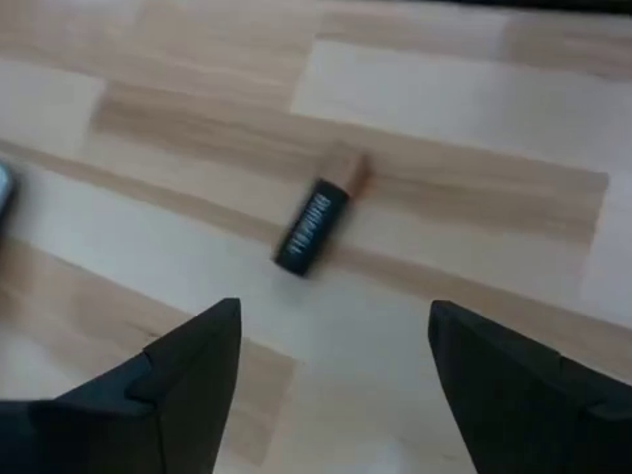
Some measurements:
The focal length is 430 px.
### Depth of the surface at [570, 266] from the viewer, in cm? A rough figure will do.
13 cm

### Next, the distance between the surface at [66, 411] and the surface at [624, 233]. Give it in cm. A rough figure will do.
14 cm

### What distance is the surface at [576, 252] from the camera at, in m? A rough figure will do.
0.13 m

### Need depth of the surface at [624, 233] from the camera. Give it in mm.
126 mm

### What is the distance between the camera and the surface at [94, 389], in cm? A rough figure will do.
6 cm

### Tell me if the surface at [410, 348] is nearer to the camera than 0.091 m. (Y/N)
N

